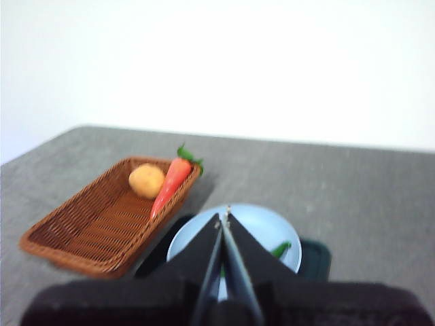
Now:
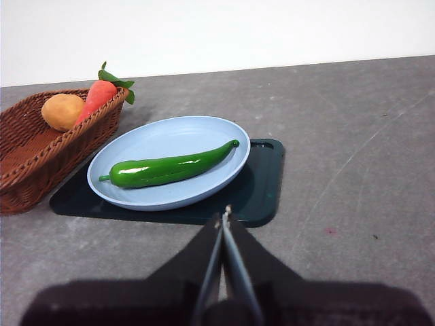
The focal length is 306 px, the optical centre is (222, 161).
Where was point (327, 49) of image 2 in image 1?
[381, 136]
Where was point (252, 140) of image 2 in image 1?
[302, 240]
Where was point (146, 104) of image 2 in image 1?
[210, 171]
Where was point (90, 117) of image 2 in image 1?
[171, 200]
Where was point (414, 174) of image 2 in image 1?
out of view
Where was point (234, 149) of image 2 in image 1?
[286, 249]
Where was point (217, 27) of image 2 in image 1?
[279, 105]
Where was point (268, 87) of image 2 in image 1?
[321, 171]
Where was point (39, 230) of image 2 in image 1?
hidden
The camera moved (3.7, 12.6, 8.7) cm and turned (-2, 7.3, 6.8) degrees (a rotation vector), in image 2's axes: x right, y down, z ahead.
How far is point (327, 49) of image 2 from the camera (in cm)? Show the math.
Match in image 1: (381, 136)
Lens distortion: small
Corrected for the turn = (381, 136) rotated by (2, -7.3, -6.8) degrees = (331, 111)
Shift in y = 111 - 49 = 62 px
Pixels from centre = 111 - 161 = -50 px
Depth = (focal length * move down - pixels from centre * move ahead) / shift = (306 * 12.6 - (-50) * 8.7) / 62 = (3855.6 - (-435)) / 62 = 4290.6 / 62 = 69.2 cm
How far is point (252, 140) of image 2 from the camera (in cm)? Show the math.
Match in image 1: (302, 240)
Lens distortion: small
Corrected for the turn = (302, 240) rotated by (2, -7.3, -6.8) degrees = (269, 219)
Shift in y = 219 - 140 = 79 px
Pixels from centre = 219 - 161 = 58 px
Depth = (focal length * move down - pixels from centre * move ahead) / shift = (306 * 12.6 - 58 * 8.7) / 79 = (3855.6 - 504.6) / 79 = 3351 / 79 = 42.4 cm
